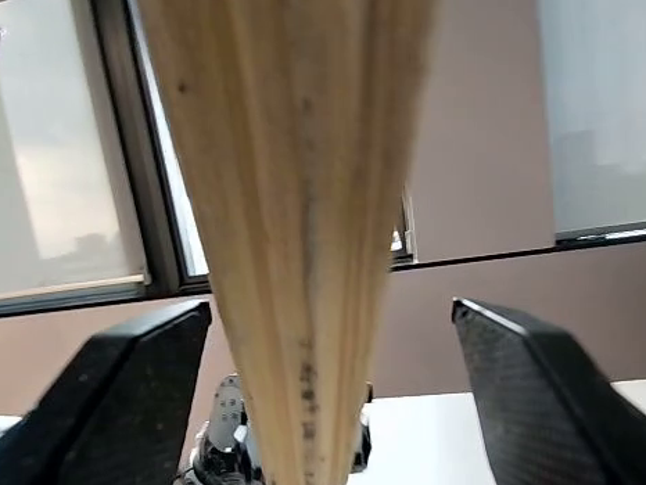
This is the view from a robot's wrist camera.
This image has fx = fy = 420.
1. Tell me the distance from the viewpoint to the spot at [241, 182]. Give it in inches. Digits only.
3.0
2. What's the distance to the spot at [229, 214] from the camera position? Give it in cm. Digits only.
8.0
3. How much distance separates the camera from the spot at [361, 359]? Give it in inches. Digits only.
3.9
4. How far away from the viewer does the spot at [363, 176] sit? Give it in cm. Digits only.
7.7
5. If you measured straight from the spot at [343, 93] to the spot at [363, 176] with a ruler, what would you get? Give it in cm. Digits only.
1.5
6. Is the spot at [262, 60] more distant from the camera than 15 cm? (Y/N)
N
